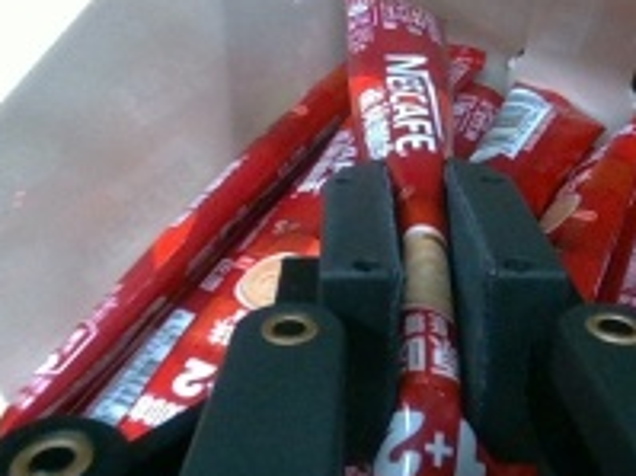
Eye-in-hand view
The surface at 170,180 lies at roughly 0.146m from the camera.
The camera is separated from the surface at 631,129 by 0.157m.
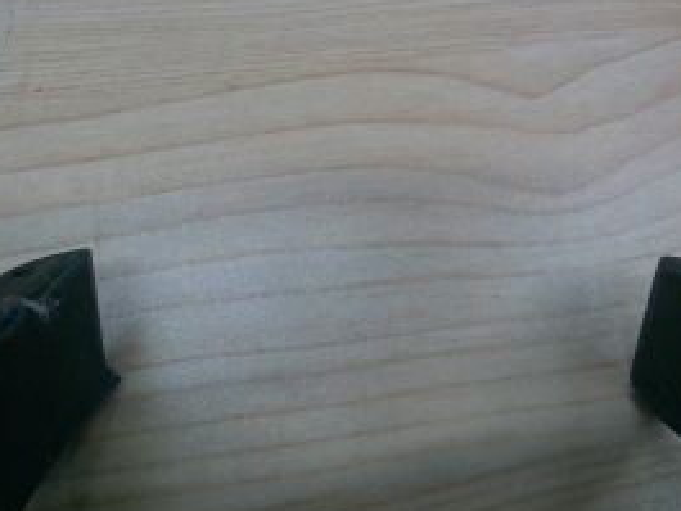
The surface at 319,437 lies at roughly 0.090m from the camera.
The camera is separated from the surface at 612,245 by 0.108m.
